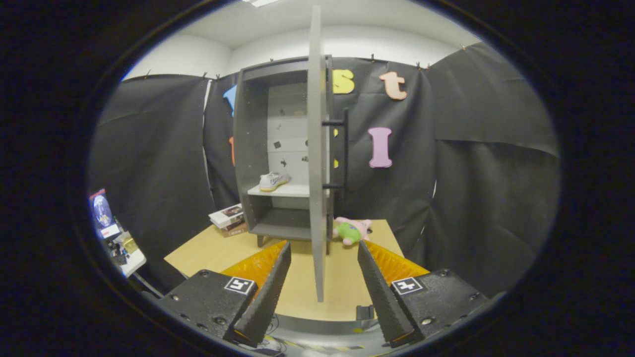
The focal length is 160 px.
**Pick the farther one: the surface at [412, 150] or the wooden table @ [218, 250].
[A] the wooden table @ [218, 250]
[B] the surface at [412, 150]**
B

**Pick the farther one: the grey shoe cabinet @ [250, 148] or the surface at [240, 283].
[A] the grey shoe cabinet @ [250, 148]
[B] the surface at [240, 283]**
A

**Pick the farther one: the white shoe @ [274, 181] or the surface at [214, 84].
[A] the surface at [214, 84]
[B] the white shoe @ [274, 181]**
A

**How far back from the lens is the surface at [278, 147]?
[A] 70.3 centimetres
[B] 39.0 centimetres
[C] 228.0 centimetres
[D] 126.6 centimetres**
A

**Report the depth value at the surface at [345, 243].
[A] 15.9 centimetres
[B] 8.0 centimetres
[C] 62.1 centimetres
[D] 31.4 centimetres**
C

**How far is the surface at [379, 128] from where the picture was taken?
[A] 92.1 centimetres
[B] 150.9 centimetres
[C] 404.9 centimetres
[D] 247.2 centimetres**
A

